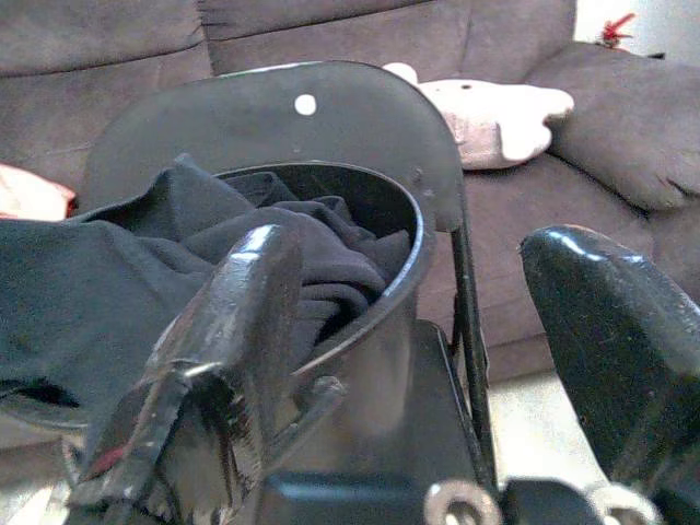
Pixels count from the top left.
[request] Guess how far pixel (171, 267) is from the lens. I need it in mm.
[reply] 241 millimeters
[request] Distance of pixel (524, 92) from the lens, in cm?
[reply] 81.9 centimeters
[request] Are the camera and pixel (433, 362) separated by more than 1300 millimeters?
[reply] nope
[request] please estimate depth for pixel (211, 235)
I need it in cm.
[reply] 26.3 centimeters
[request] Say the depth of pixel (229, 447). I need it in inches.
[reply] 2.5 inches
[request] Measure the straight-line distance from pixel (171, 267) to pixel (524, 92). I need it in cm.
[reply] 77.9 centimeters
